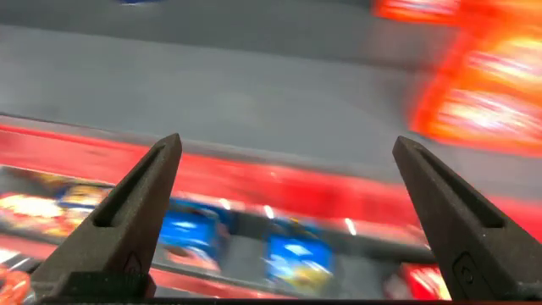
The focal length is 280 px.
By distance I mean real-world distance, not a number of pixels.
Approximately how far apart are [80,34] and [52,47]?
31mm

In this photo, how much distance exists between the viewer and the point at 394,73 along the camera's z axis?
25.3 cm

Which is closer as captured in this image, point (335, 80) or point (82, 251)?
point (82, 251)

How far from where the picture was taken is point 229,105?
0.762ft

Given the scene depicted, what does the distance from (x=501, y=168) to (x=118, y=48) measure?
35.3cm

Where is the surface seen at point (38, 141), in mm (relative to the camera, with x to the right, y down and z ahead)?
(-184, -8, 218)

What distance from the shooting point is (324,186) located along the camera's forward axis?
193 millimetres

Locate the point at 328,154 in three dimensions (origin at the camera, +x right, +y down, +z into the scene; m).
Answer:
(0.042, 0.002, 0.199)

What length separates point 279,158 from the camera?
0.199 m

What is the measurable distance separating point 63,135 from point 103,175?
43 mm

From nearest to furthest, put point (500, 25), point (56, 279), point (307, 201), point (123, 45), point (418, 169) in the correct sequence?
point (56, 279)
point (418, 169)
point (500, 25)
point (307, 201)
point (123, 45)

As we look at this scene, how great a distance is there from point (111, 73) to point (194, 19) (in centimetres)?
11.6

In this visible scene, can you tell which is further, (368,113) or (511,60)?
(368,113)

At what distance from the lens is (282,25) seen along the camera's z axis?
30.9cm

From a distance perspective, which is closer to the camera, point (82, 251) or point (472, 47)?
point (82, 251)

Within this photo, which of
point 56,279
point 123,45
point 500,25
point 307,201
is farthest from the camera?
point 123,45

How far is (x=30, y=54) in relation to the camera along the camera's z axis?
280 mm

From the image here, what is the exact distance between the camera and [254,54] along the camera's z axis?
0.904ft

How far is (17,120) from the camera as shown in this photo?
0.227 metres

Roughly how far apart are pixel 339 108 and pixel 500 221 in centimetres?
16.0

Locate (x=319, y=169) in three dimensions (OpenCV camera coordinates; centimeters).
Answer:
(3.5, 1.3, 19.6)

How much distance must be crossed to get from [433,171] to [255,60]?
0.686 ft

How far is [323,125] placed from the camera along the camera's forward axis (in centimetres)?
21.6
